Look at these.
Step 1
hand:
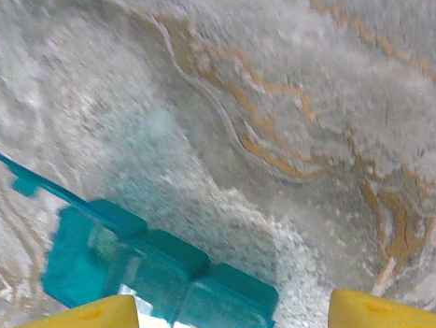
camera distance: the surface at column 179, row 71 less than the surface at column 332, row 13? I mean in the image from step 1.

no

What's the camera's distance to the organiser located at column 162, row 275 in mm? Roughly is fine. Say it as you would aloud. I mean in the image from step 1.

one hundred twenty-one millimetres

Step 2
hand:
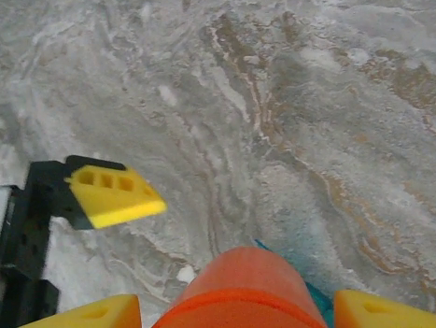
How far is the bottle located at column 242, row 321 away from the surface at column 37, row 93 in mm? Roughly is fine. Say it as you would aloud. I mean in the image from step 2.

five hundred fifteen millimetres

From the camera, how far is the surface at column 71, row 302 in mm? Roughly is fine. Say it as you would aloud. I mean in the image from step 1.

one hundred thirty-six millimetres

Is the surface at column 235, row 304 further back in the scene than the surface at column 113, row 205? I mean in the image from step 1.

no

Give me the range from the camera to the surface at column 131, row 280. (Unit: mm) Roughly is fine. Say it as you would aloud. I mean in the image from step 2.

three hundred sixty-three millimetres

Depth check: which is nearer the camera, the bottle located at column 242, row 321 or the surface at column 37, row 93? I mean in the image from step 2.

the bottle located at column 242, row 321

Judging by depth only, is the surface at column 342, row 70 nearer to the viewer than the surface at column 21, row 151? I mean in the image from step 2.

yes

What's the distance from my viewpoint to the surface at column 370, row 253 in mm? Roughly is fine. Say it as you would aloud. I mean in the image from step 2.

two hundred fifty-three millimetres

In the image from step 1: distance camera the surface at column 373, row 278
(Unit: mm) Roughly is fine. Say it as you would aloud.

one hundred twenty millimetres

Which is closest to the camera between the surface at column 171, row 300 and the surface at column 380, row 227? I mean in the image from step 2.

the surface at column 380, row 227

